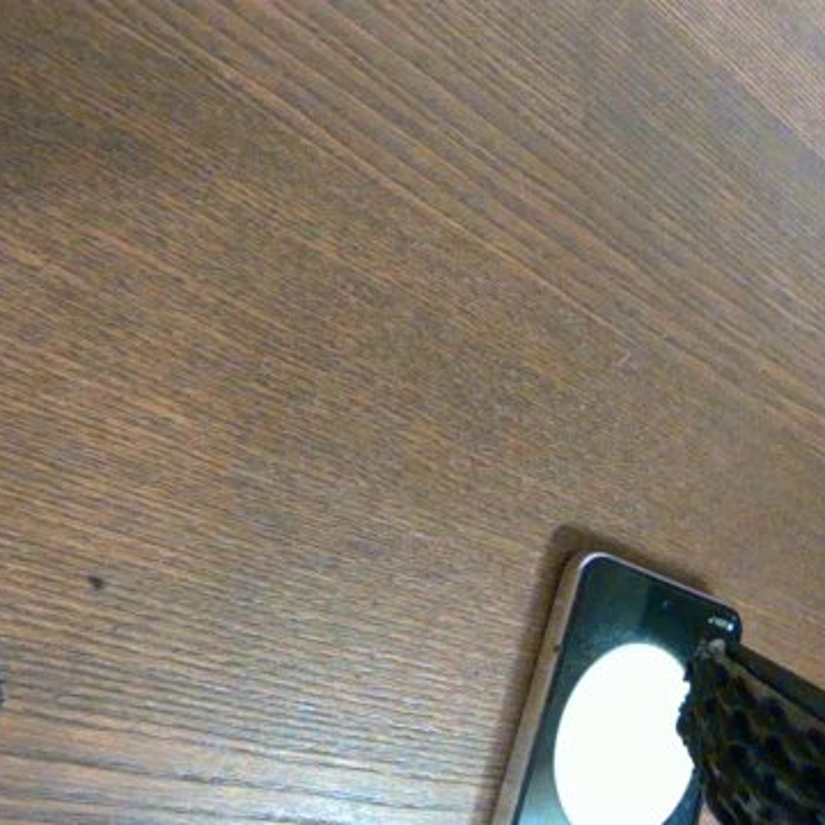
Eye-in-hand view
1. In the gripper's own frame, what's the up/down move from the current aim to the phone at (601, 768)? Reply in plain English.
Shift 10.9cm down to line up.
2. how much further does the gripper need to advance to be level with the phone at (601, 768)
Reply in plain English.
About 7.2cm, forward only.
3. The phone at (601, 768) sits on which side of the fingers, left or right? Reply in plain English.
Right for the phone at (601, 768).
